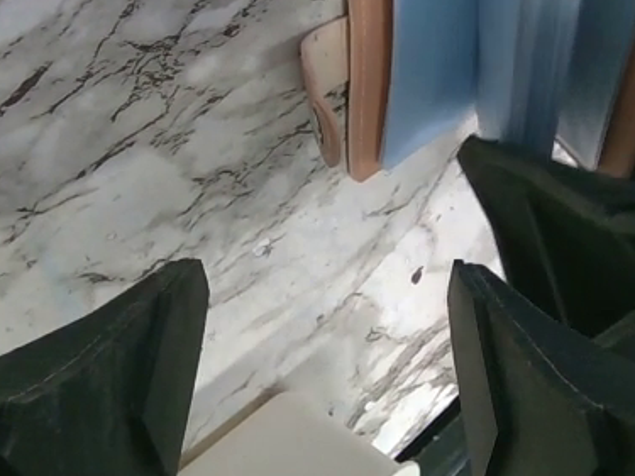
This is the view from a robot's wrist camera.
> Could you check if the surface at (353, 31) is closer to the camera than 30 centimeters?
Yes
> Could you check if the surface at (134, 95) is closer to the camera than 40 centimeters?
Yes
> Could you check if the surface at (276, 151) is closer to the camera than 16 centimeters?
No
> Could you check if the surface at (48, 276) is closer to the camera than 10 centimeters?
No
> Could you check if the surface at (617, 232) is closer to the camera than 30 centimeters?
Yes
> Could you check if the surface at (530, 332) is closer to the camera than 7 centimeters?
No
